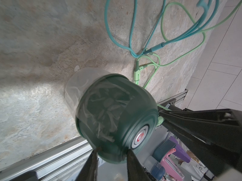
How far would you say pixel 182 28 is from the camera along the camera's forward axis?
31.6cm

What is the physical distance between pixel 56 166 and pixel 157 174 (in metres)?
0.646

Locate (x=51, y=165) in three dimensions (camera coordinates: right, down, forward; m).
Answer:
(-0.124, 0.126, 0.166)

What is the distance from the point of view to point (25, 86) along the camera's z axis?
4.13 inches

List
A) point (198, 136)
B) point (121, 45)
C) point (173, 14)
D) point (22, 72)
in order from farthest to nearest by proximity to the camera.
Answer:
1. point (173, 14)
2. point (121, 45)
3. point (198, 136)
4. point (22, 72)

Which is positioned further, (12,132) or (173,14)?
(173,14)

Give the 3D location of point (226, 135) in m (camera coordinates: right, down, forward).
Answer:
(0.100, 0.040, 0.104)

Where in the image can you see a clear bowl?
(78, 84)

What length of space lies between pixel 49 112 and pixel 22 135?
4.1 centimetres

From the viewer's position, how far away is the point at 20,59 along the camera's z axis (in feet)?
0.311

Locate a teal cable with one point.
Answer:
(131, 32)

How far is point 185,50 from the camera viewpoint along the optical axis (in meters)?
0.400

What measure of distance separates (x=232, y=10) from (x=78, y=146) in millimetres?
836

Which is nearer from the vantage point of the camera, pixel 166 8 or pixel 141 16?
pixel 141 16

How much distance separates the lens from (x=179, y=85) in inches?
21.74

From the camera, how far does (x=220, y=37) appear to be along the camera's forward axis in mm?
580

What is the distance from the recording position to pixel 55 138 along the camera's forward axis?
0.510 feet

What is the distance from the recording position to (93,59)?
15.2cm

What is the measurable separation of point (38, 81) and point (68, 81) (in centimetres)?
3.4
